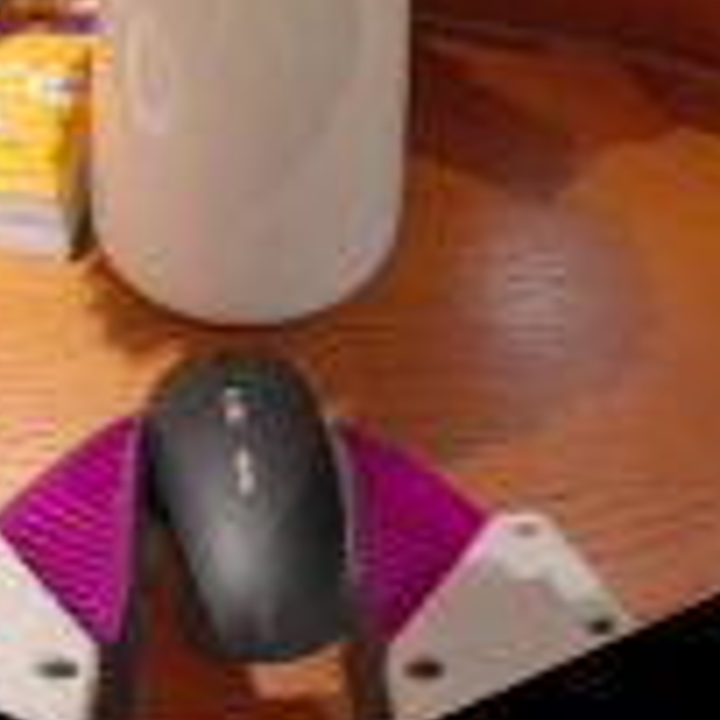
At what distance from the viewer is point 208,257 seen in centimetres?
20.0

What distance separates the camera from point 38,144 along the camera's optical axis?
8.16 inches

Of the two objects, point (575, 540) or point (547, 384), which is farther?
point (547, 384)

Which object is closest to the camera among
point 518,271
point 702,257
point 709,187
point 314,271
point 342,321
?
point 314,271

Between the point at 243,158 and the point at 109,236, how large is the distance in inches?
2.87

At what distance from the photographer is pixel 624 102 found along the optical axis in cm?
35.1

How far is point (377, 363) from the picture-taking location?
23.6cm

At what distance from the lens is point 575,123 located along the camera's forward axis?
0.330 metres

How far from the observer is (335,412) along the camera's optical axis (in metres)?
0.223

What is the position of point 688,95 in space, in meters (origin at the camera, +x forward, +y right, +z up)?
(0.376, 0.251, 0.167)

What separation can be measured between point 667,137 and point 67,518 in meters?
0.381

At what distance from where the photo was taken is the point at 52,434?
197mm

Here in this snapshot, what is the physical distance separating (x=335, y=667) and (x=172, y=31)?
0.196 m

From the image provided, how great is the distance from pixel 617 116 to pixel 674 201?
0.230 ft

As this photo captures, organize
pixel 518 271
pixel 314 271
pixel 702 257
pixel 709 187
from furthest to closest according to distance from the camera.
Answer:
pixel 709 187 → pixel 702 257 → pixel 518 271 → pixel 314 271

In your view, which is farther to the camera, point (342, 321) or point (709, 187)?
point (709, 187)

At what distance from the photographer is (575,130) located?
1.069ft

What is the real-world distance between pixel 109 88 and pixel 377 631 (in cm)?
16.7

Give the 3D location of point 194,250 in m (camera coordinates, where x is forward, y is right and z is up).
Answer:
(0.197, -0.055, 0.036)

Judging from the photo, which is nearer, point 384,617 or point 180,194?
point 384,617

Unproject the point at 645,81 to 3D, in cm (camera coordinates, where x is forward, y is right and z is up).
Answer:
(37.1, 21.2, 17.5)

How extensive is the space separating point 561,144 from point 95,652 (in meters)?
0.324

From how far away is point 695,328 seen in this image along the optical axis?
272 millimetres
